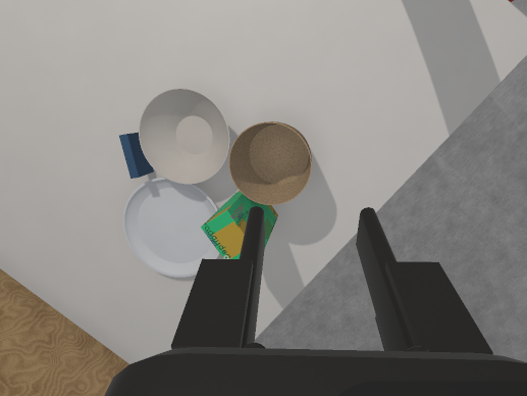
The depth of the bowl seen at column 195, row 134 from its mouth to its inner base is 4 cm.
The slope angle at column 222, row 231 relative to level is 0 degrees.
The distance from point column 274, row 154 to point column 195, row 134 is 13 cm.
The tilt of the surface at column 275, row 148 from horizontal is 0 degrees.
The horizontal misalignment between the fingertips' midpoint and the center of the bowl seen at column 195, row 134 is 19 cm.
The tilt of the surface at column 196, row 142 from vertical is 90 degrees.
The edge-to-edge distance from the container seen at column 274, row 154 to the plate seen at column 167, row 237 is 8 cm.
